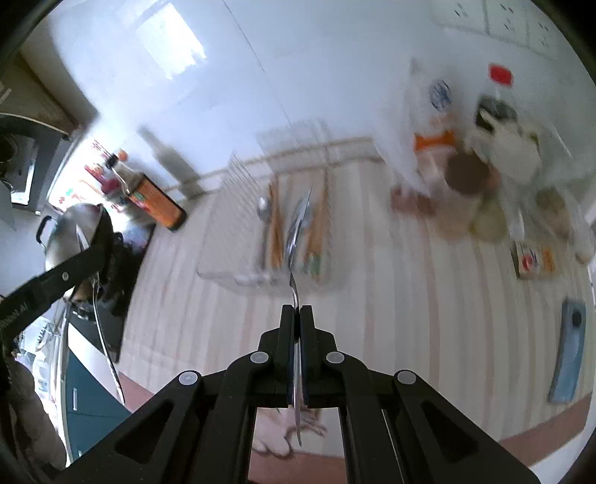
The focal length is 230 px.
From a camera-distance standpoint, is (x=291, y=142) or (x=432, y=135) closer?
(x=432, y=135)

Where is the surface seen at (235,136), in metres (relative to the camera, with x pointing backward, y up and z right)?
(-0.347, 0.205, -0.109)

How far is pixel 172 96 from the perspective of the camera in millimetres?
259

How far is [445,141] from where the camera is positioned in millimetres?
219

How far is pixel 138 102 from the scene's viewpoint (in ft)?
0.834

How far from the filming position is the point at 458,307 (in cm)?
23.7

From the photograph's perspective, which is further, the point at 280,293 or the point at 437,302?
the point at 280,293

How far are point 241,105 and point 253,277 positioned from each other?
0.275m

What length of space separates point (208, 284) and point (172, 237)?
19.1cm

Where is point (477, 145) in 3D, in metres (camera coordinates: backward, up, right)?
(-0.183, 0.127, 0.208)

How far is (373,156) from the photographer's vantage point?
35.7cm

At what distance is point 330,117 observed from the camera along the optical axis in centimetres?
30.2

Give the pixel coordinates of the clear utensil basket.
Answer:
(238, 276)

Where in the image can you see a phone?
(567, 357)

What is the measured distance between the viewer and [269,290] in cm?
33.8

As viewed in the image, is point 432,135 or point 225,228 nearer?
point 432,135

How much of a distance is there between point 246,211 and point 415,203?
0.995 ft

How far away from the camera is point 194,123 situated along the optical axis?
0.316 m

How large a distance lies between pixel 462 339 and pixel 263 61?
442 millimetres
